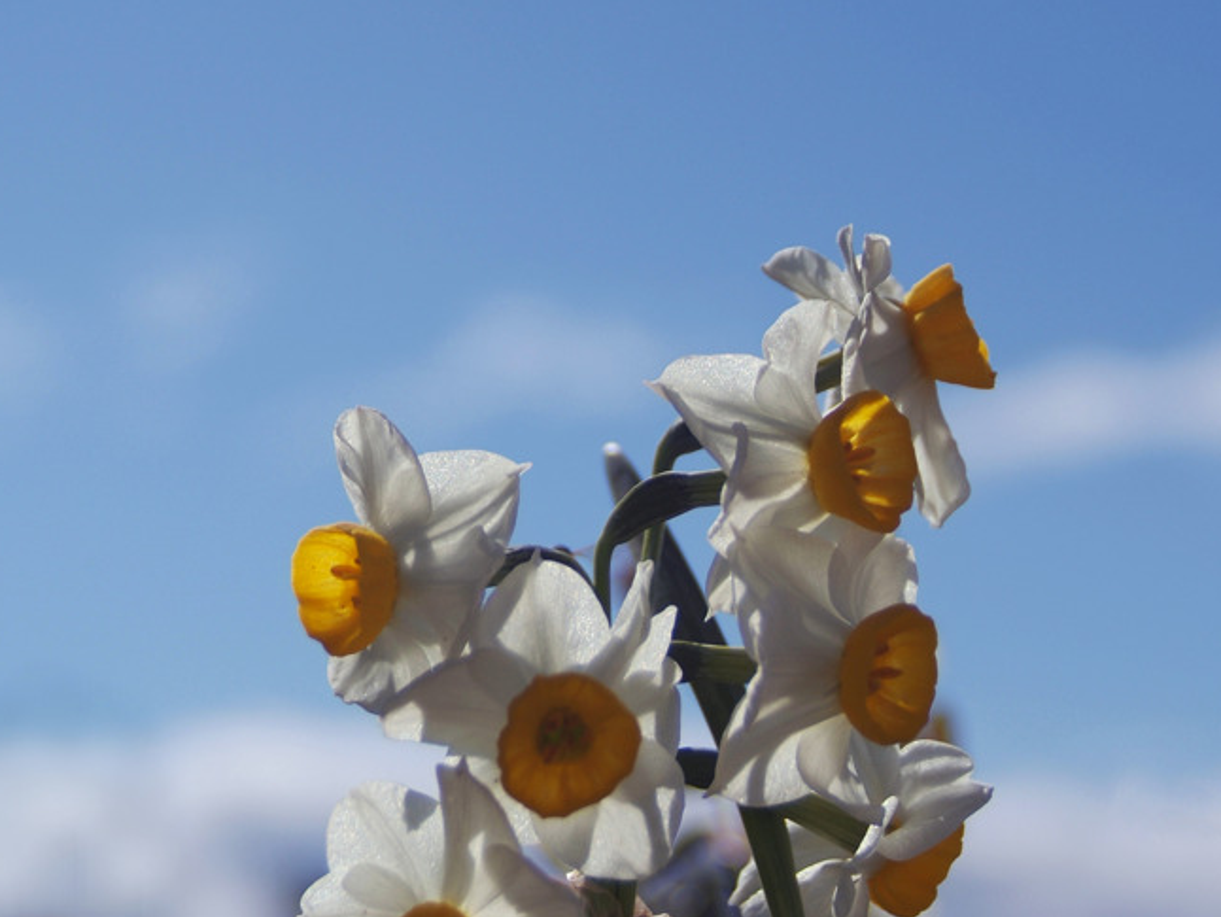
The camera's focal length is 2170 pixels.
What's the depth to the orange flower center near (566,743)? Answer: 23.0 cm
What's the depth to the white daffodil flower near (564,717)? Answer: 23.0 cm
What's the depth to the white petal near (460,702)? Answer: 23.1 cm
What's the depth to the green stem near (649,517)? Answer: 24.6 cm
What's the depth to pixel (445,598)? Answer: 23.7 cm
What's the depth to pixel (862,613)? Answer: 23.5 cm
